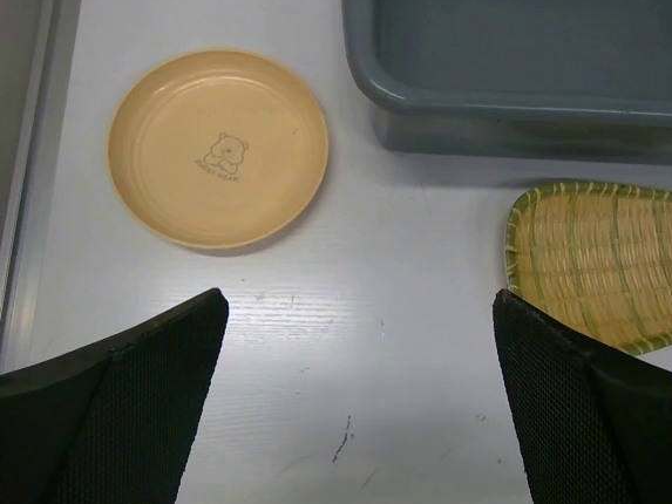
the pale metal strip at (35, 134) left-right offset (meters; count left as positive): 0.314
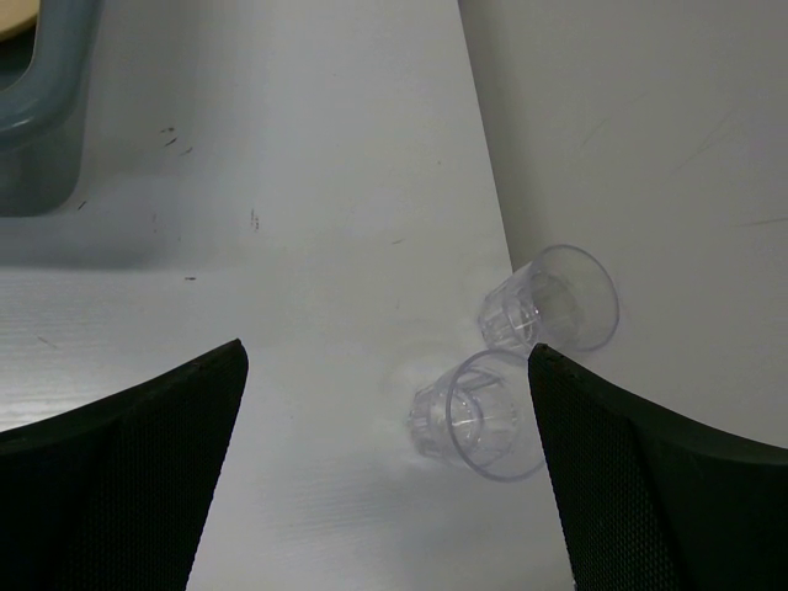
the bin at (49, 111) left-right offset (meters; use signs: + is left): 0.149
